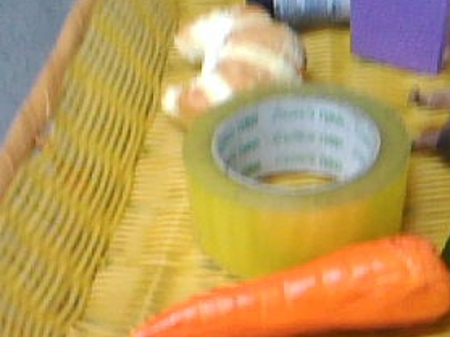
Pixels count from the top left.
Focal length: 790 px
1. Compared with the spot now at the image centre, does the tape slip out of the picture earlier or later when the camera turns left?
earlier
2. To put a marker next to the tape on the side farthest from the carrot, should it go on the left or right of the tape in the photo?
left
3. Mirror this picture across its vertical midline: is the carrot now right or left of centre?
left
